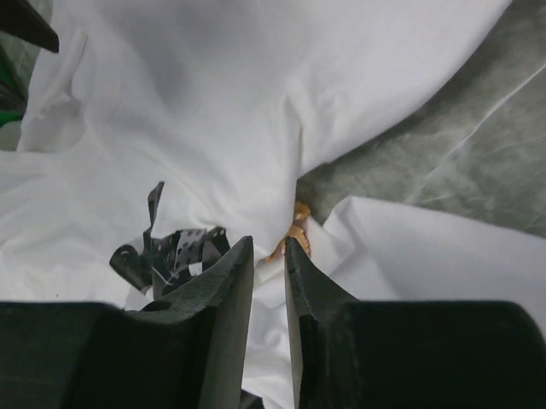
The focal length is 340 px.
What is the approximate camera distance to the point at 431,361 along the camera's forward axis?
0.030 metres

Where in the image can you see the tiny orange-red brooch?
(296, 232)

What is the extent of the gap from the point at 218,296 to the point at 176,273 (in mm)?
122

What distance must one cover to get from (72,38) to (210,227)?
21.4 centimetres

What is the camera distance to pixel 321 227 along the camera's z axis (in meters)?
0.200

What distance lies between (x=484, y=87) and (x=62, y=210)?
341 millimetres

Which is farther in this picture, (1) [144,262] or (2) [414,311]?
(1) [144,262]

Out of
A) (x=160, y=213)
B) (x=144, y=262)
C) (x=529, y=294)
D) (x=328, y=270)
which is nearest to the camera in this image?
(x=529, y=294)

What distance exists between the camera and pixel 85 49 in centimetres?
27.5

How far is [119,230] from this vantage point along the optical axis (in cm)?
27.5

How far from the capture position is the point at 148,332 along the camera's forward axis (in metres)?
0.046

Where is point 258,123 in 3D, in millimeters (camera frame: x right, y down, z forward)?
(-12, -46, 193)

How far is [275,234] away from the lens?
198 millimetres

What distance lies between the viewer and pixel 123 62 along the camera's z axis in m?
0.252

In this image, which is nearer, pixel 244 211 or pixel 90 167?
pixel 244 211

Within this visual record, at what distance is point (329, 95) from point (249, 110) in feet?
0.180

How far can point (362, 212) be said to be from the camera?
0.189 meters

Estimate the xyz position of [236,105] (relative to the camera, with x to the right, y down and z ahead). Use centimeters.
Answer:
(-2.7, -6.1, 20.9)
